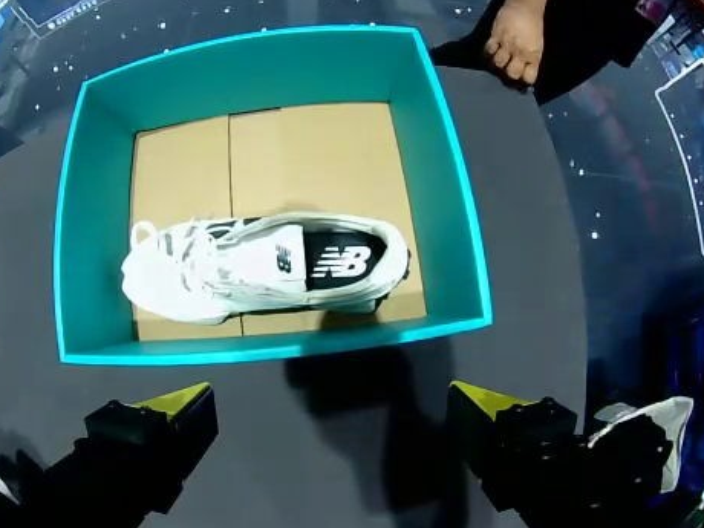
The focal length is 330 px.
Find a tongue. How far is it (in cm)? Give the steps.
Position in the image: (268, 257)
Endpoints: (269, 230), (269, 285)
Size in the image = 285 - 230 = 55 px
Real size ~ 4.5 cm
Distance from the camera = focal length * real size / size in the image = 330 * 4.5 / 55 = 27.0 cm
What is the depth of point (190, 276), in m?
0.269
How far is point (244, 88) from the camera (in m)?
0.325
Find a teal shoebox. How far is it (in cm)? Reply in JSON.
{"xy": [296, 66], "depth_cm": 30.2}
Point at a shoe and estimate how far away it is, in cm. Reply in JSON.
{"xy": [193, 271], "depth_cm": 26.8}
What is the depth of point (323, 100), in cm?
37.3
